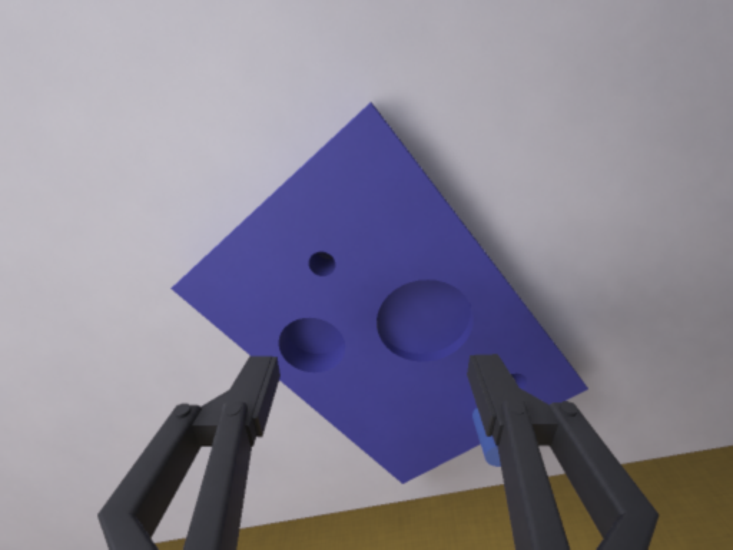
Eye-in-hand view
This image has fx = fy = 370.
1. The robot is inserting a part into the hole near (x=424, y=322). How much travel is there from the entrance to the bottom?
about 0.7 centimetres
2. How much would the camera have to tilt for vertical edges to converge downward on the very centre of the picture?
about 26 degrees
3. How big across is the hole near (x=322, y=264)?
about 1.3 centimetres
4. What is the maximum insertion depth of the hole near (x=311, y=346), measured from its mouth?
about 1.7 centimetres
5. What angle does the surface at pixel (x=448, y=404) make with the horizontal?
about 0 degrees
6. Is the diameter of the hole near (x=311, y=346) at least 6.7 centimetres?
no
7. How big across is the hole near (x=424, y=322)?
about 5.1 centimetres
